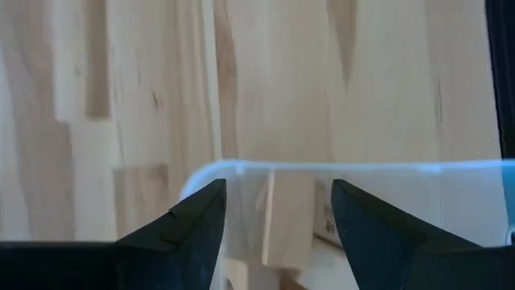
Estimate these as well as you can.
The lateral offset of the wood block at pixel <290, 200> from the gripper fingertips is 9 mm to the right.
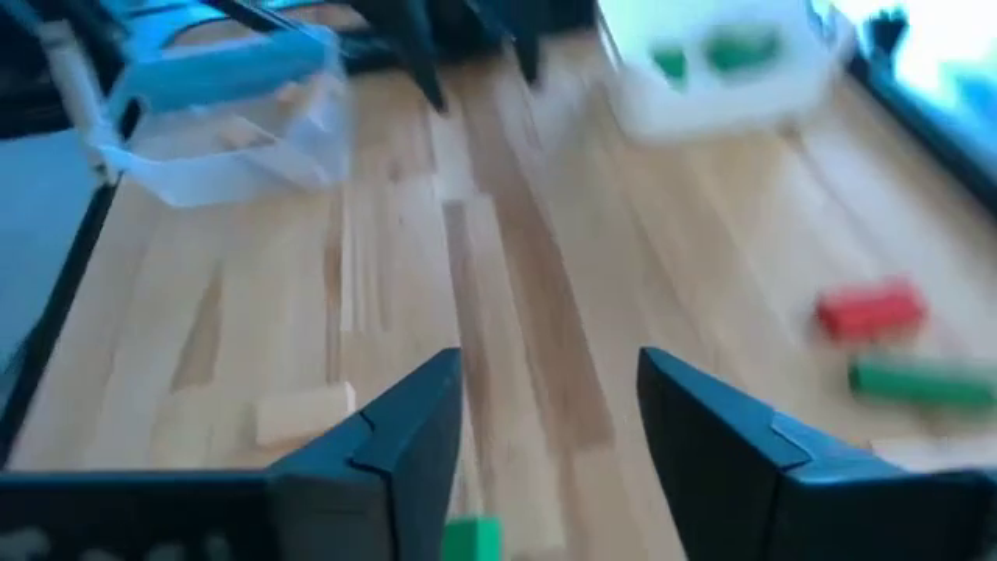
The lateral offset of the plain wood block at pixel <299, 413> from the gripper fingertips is 148 mm to the left.
